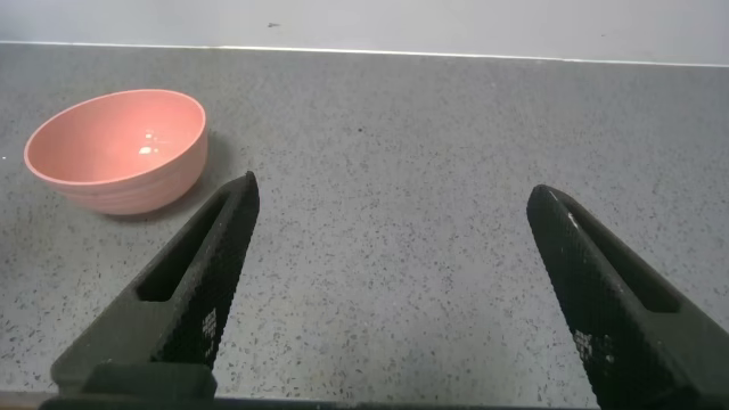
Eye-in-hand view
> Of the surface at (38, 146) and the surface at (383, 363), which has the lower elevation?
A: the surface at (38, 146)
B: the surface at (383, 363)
B
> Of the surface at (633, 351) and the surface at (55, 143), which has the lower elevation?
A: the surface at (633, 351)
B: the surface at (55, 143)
B
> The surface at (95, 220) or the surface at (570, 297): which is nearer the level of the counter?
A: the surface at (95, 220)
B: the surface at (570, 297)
A
